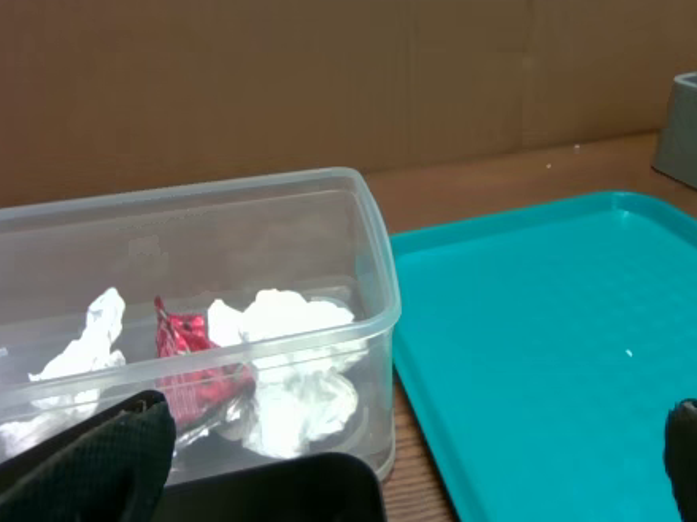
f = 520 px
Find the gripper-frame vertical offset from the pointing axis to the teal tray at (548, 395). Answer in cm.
down 15.2
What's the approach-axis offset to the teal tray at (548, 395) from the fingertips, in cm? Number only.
16.8
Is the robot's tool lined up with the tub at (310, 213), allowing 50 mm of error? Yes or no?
No.
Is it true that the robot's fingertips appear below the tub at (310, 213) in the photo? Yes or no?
Yes.
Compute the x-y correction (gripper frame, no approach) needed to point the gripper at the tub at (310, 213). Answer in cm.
left 7.9, down 7.4
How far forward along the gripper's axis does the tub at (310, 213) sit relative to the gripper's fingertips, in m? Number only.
0.267
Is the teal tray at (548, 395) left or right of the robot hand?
right
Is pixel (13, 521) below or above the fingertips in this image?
Below.
